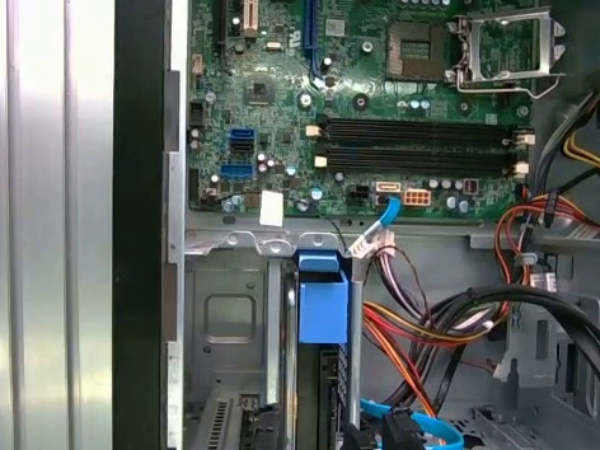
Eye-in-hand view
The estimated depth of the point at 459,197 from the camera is 14.3 inches.
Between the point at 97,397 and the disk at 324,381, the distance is 8.7 inches.
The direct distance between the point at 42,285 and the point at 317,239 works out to 9.6 inches.
